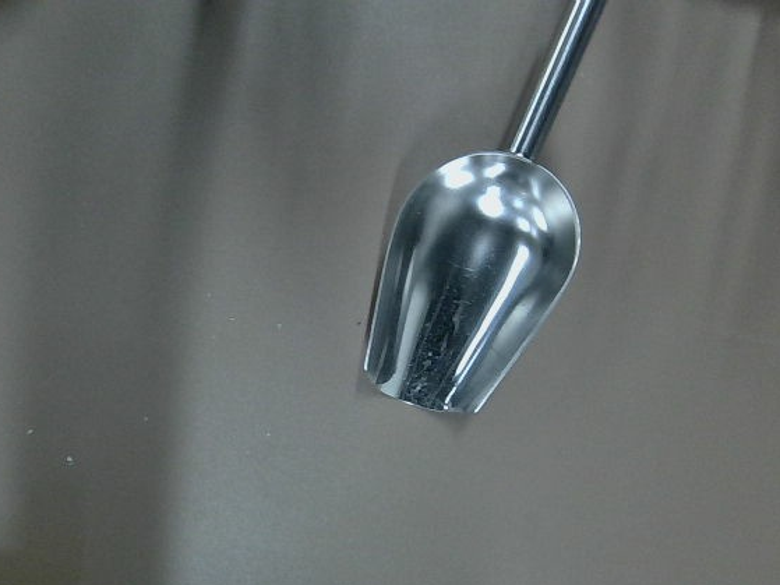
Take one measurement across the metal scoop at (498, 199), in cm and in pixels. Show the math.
True size: about 8.5 cm
Endpoints: (445, 164), (578, 253)
Apparent size = sqrt((578 - 445)^2 + (253 - 164)^2) = 160 px
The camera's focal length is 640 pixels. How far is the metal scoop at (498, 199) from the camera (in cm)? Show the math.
Depth = focal length * true size / apparent size = 640 * 8.5 / 160 = 34.0 cm
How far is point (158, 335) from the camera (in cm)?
36.6
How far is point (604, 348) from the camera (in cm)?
38.8
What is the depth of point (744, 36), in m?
0.374
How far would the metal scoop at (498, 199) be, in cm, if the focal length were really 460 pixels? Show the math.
Depth = focal length * true size / apparent size = 460 * 8.5 / 160 = 24.4 cm
